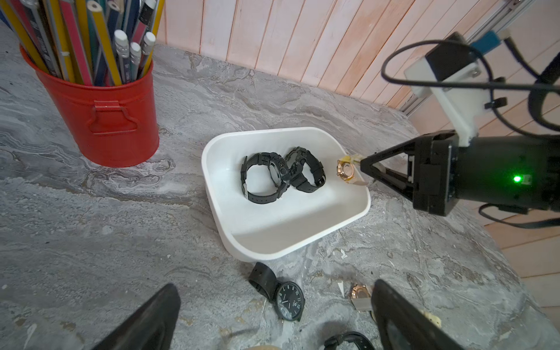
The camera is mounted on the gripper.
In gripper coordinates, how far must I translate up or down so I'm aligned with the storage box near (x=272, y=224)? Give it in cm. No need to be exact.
down by 10 cm
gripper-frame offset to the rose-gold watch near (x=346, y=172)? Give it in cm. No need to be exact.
right by 11 cm / down by 4 cm / forward by 20 cm
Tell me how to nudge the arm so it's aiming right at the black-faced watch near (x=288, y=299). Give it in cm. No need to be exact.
right by 2 cm / down by 14 cm
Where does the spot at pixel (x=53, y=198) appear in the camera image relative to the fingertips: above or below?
above
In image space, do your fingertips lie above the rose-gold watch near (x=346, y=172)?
no
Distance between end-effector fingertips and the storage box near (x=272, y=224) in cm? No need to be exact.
roughly 19 cm
